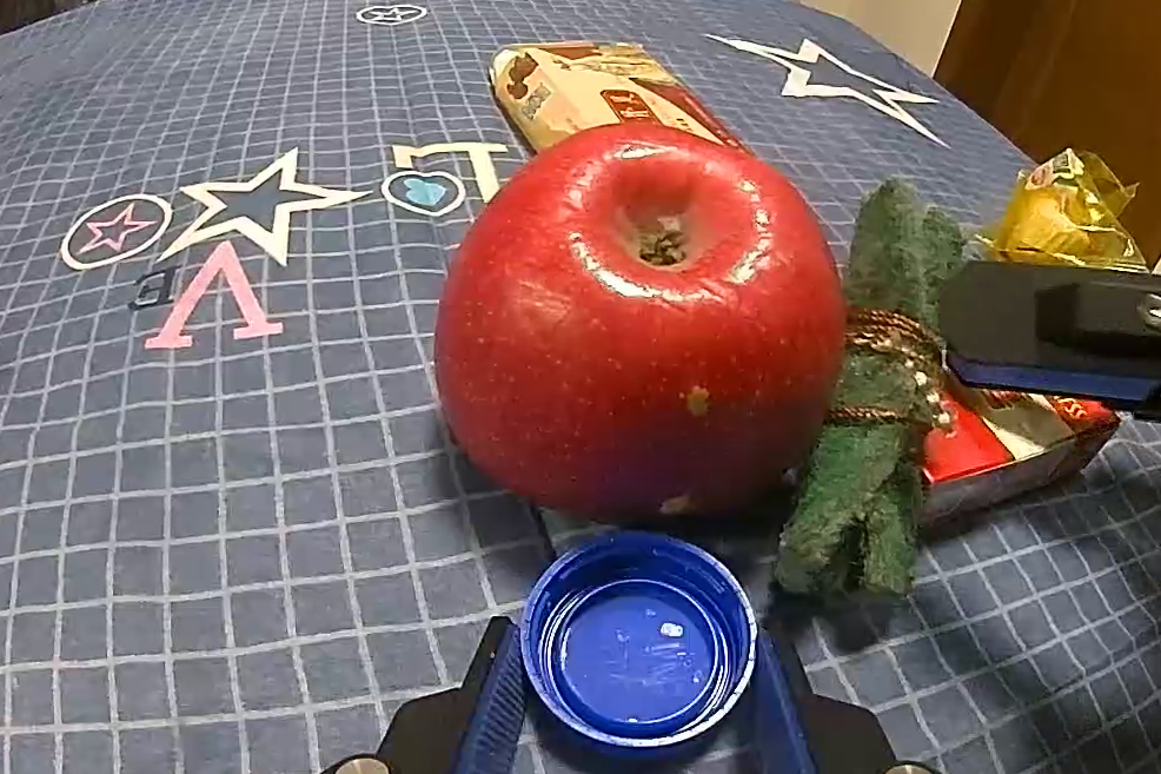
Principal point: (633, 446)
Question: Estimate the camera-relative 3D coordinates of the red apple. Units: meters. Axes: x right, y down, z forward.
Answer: [0.000, -0.021, 0.111]

